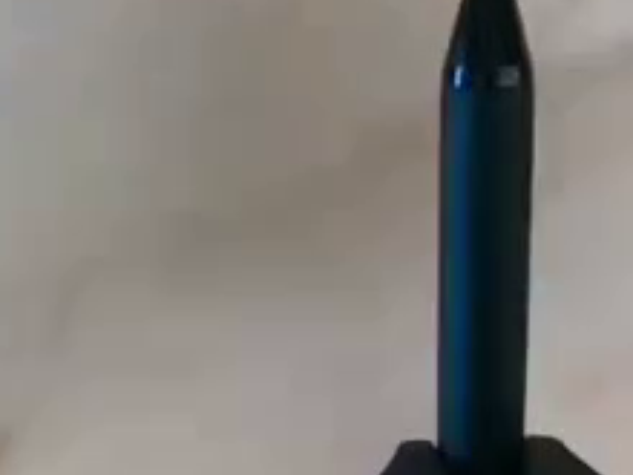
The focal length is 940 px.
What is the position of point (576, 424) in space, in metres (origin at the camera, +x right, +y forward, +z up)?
(0.048, 0.166, -0.034)

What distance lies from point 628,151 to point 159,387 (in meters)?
0.088

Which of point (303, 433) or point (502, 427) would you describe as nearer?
point (502, 427)

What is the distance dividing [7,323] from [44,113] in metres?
0.035

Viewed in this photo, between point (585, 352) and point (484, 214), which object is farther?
point (585, 352)

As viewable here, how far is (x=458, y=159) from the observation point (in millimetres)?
88

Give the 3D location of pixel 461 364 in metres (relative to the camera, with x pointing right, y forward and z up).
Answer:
(0.015, 0.092, -0.013)

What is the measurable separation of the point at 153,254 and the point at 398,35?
5.2cm

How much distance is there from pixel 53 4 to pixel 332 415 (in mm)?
80

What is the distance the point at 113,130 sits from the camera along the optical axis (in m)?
0.148

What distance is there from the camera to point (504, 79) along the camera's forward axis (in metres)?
0.085

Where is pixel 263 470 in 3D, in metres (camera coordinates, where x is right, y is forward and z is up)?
(-0.009, 0.164, -0.042)

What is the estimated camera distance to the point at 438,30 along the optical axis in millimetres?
147

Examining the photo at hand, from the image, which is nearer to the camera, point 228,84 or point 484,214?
point 484,214

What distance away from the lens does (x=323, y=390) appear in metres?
0.161

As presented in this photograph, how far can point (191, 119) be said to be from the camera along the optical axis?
0.486 feet

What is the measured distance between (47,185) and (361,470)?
7.2 cm

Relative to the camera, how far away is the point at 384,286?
0.514 feet

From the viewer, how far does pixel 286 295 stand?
156 millimetres

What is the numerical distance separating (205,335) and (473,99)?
0.084m

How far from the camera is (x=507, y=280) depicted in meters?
0.090
